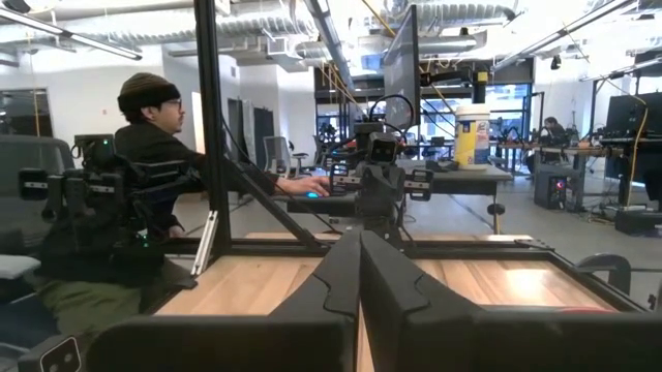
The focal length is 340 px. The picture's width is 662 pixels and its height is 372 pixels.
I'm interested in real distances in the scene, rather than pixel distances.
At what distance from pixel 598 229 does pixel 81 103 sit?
22.416 feet

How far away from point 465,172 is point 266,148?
14.188 feet

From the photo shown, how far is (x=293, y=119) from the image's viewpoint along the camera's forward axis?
17.863 feet

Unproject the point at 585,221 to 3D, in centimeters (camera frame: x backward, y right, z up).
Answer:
(-400.0, 310.6, -40.5)

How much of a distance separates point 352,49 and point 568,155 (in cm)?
351.5

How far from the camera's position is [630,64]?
14.402ft

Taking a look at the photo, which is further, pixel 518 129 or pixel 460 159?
pixel 518 129

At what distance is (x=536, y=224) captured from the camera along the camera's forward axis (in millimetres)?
3917

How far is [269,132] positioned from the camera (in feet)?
17.59

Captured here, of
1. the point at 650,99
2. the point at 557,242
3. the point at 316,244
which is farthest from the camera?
the point at 650,99

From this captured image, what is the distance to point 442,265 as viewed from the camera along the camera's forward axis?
0.70m

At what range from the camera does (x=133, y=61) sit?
15.842 feet

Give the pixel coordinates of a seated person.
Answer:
(145, 155)

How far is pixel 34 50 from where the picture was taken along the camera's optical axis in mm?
4609

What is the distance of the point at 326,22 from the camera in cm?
394.5

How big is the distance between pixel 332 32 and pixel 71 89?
12.416 ft

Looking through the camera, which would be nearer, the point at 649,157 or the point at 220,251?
the point at 220,251

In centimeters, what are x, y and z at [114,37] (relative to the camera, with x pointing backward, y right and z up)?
(-442.8, -285.0, 200.6)
